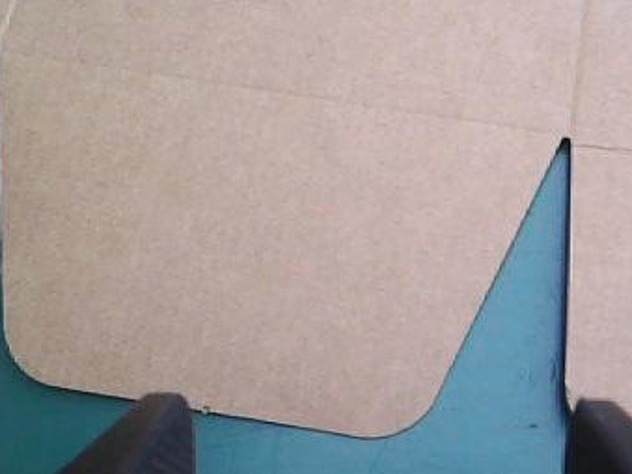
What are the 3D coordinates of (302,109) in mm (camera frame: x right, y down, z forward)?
(-4, -40, 290)

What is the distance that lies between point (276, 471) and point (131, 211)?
9.0 cm

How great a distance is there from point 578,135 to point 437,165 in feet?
0.15

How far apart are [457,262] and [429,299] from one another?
1.4 cm

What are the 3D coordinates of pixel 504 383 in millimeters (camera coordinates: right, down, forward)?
(53, 41, 258)

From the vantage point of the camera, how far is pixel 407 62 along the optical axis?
0.29 metres

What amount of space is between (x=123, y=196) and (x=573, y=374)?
0.14 m

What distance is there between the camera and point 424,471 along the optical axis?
252mm

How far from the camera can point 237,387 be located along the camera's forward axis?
26.3cm

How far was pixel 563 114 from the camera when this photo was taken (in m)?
0.28

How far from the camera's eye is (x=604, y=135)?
277 mm

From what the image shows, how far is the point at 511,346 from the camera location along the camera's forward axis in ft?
0.86

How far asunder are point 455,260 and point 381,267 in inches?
0.87

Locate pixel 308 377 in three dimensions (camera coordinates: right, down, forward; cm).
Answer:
(-0.2, 4.0, 26.2)

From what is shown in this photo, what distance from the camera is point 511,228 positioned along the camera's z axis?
270 mm

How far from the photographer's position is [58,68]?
11.93 inches

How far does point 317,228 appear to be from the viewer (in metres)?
0.28

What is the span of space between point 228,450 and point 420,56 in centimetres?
13.4
